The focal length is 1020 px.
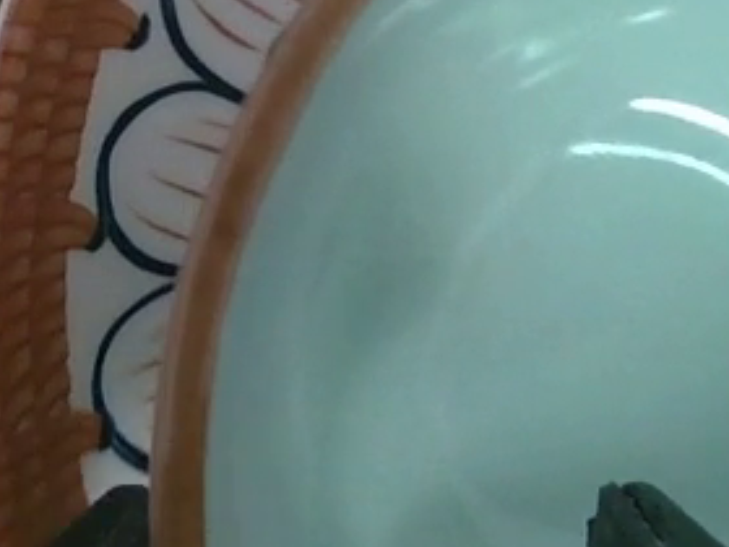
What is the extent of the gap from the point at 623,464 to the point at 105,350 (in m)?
0.061

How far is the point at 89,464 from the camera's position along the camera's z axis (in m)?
0.108

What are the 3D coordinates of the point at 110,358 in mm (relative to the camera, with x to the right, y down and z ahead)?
(-27, 9, 109)

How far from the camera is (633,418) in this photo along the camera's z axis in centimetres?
12.2

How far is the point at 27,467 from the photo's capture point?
0.100 m

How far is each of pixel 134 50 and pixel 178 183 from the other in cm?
1.6

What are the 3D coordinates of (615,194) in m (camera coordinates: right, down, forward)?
(0.030, -0.009, 0.120)

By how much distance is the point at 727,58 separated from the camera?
114 mm

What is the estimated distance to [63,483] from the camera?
10.4cm

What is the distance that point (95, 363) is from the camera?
0.353 feet

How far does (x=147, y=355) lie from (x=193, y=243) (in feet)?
0.150

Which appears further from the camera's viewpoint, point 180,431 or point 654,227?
point 654,227

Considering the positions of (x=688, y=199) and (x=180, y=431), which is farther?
(x=688, y=199)

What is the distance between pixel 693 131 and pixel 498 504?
0.049m

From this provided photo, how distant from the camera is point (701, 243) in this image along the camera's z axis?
0.123 m

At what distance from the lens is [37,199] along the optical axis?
0.326 ft

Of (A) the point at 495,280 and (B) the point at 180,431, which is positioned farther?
(A) the point at 495,280

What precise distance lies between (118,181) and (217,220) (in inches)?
1.61

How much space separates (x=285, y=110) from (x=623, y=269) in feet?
0.207

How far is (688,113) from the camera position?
0.389ft

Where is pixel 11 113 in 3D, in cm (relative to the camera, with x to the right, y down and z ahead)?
(-3.3, -1.5, 9.6)
